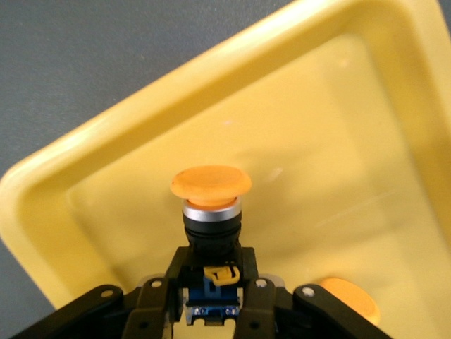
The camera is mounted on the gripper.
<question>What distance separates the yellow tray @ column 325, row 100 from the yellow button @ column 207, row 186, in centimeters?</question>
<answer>The straight-line distance between the yellow tray @ column 325, row 100 and the yellow button @ column 207, row 186 is 9.6 centimetres.</answer>
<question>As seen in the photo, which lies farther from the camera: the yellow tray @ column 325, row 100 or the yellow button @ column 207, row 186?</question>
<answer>Of the yellow tray @ column 325, row 100 and the yellow button @ column 207, row 186, the one with the larger depth is the yellow tray.</answer>
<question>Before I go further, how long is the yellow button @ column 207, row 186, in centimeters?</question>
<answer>The longest visible dimension of the yellow button @ column 207, row 186 is 3.8 centimetres.</answer>
